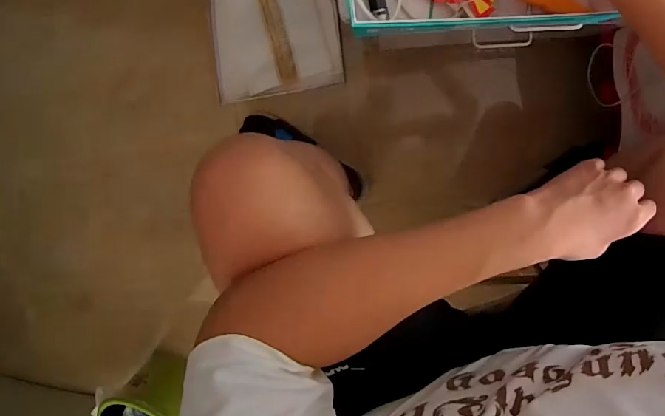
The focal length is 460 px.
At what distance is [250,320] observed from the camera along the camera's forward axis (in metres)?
0.33

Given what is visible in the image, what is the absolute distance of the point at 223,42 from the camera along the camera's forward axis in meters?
0.82

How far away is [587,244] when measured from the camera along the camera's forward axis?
33.3 centimetres

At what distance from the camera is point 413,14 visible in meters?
0.35

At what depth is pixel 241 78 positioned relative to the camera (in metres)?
0.83

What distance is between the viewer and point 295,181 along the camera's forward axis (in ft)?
1.15

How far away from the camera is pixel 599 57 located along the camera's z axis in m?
0.67

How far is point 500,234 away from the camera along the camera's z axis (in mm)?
323

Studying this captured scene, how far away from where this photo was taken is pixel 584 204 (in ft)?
1.08
